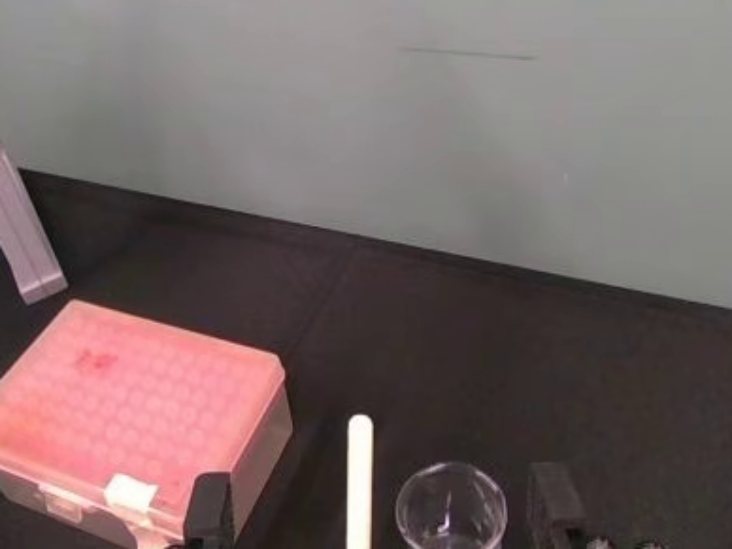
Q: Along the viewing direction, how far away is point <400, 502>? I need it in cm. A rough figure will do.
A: 27 cm
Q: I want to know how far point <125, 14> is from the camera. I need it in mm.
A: 758 mm
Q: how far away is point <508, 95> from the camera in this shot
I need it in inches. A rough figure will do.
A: 26 in
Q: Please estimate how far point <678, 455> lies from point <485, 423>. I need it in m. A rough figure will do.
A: 0.08 m
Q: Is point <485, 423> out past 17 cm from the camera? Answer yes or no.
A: yes
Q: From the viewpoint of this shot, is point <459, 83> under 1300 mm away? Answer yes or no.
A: yes
